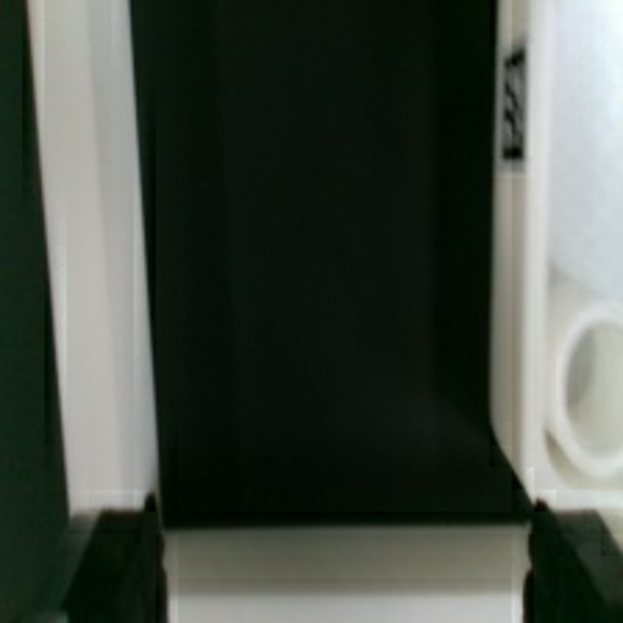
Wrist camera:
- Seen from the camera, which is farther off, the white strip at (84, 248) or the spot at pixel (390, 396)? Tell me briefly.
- That would be the spot at pixel (390, 396).
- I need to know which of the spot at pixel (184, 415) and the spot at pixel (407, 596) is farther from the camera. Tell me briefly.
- It's the spot at pixel (184, 415).
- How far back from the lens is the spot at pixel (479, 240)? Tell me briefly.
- The camera is 170 millimetres from the spot at pixel (479, 240).
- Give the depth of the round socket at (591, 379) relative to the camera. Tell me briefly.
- It's 164 millimetres away.
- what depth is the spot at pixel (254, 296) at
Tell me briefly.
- Depth: 178 millimetres.
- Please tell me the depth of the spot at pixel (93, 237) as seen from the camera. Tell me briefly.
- The camera is 151 millimetres from the spot at pixel (93, 237).
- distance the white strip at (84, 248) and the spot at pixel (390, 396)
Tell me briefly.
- Looks like 117 millimetres.
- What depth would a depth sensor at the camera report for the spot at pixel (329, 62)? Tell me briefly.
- Roughly 169 millimetres.
